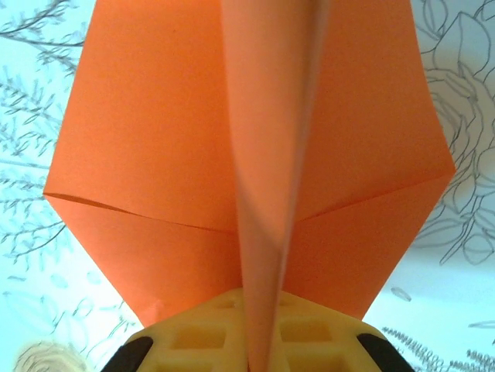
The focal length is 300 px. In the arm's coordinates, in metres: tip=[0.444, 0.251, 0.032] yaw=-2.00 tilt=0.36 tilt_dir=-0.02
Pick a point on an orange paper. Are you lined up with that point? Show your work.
Orange paper: at (227, 128)
Where the gripper would land: (259, 281)
Error right in the picture ≈ -0.006 m
Error up in the picture ≈ 0.052 m
Picture right, in the arm's axes = (cos(yaw), sin(yaw)) = (cos(-2.00), sin(-2.00)) = (-0.416, -0.909)
Picture up, in the arm's axes = (-sin(yaw), cos(yaw)) = (0.909, -0.416)
Move = error right × picture right + error up × picture up = -0.006 × (-0.416, -0.909) + 0.052 × (0.909, -0.416) = (0.050, -0.016) m
New position = tip + move = (0.444, 0.251) + (0.050, -0.016) = (0.494, 0.235) m
Length of the move = √(0.050² + (-0.016)²) = 0.052 m
Lined up (within 0.02 m)? 0.052 ≥ 0.02, so no
